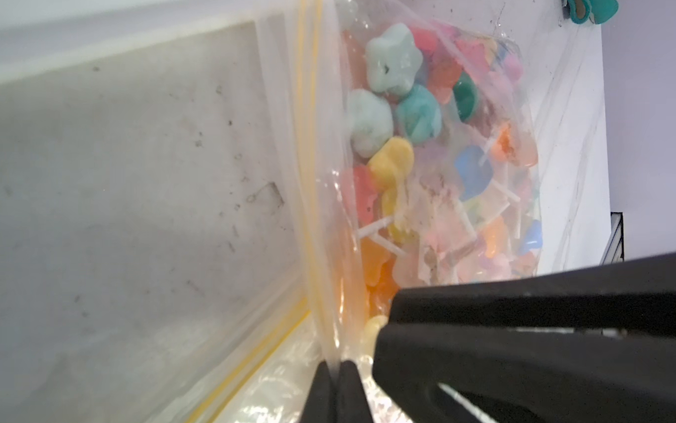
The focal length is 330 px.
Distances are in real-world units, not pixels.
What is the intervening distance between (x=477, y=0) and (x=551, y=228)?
212 millimetres

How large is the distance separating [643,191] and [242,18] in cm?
66.1

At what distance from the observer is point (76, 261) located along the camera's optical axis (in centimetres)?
7.5

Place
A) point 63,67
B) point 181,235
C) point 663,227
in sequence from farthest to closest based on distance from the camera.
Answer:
1. point 663,227
2. point 181,235
3. point 63,67

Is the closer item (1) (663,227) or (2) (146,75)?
(2) (146,75)

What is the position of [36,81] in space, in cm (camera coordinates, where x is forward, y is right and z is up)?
(6.6, -6.1, 2.5)

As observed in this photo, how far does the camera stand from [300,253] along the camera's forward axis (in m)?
0.12

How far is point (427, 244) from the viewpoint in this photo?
0.424 ft

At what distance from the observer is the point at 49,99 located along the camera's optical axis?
68 mm

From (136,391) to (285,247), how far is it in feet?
0.17

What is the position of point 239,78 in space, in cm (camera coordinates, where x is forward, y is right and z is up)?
(9.5, -2.9, 3.6)

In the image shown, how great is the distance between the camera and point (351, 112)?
0.377 feet

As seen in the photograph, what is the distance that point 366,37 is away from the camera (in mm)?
119

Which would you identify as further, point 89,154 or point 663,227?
point 663,227

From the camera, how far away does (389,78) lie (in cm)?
11.8

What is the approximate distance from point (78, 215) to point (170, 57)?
0.134 ft

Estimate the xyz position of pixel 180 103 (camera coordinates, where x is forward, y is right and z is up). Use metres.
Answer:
(0.085, -0.041, 0.026)

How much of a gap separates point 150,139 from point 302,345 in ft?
0.26

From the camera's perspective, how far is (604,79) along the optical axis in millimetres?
486

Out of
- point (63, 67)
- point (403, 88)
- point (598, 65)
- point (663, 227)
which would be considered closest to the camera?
point (63, 67)

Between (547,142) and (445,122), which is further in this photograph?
(547,142)

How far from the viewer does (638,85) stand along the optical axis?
467 millimetres
